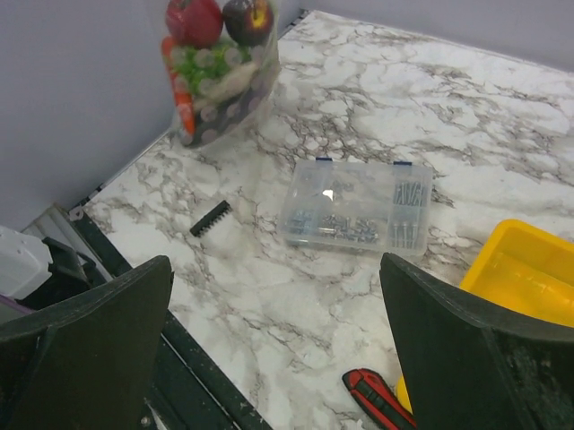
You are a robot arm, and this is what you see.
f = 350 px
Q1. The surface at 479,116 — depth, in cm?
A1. 57.4 centimeters or so.

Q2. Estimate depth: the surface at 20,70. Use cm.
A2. Roughly 55.5 centimeters.

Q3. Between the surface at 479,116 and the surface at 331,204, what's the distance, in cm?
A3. roughly 29.2 centimeters

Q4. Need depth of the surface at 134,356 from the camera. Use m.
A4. 0.111 meters.

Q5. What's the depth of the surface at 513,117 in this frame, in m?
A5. Its depth is about 0.557 meters.

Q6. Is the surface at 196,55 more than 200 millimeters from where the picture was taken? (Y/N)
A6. Y

